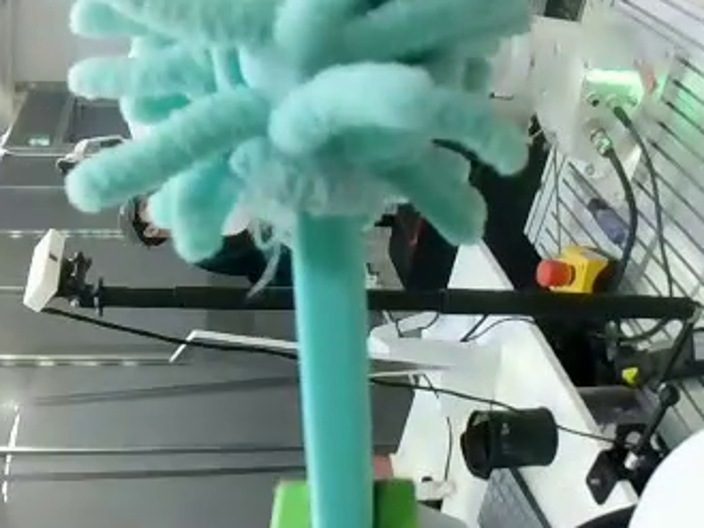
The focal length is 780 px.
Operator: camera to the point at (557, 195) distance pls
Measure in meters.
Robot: 1.178 meters
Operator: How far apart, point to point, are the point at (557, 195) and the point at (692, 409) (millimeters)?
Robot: 441 millimeters
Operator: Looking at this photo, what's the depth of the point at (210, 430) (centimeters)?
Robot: 352.6 centimeters
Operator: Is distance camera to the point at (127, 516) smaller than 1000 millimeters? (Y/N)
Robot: N
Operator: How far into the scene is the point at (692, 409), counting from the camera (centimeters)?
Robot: 84.3 centimeters
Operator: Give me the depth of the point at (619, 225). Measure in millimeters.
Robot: 1009 millimeters
